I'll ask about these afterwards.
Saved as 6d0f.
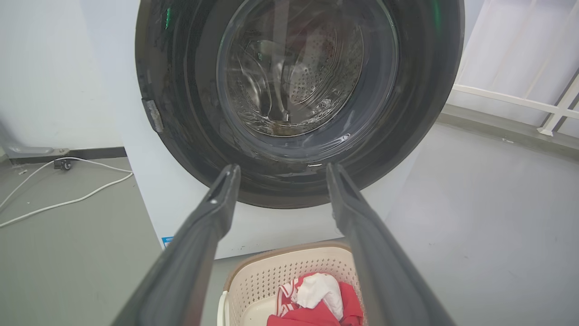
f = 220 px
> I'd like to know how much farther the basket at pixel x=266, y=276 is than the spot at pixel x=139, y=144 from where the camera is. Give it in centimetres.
14.4
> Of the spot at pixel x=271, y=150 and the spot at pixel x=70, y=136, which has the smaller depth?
spot at pixel x=271, y=150
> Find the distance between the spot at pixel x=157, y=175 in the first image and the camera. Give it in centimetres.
39.9
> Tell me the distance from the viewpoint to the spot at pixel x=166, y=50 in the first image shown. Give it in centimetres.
27.8
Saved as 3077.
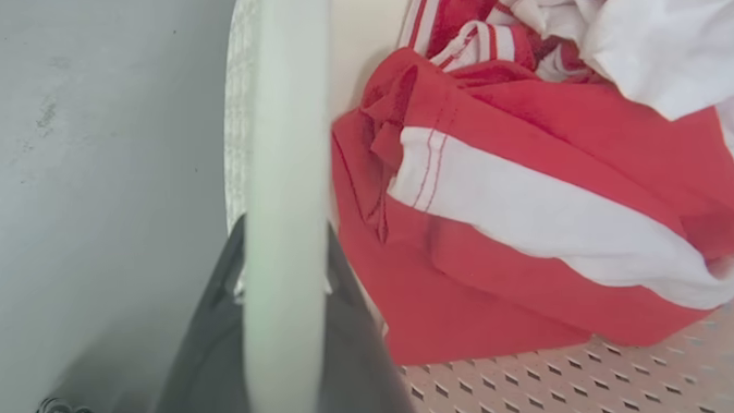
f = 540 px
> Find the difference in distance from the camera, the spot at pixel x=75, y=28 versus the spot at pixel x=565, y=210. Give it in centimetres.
11.0
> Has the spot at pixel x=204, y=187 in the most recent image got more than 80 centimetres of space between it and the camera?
no
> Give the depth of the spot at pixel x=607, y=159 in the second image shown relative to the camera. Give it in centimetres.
26.1
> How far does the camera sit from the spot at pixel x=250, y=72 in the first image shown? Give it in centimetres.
37.9
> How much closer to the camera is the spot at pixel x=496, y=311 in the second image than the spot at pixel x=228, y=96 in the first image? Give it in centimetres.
7.2
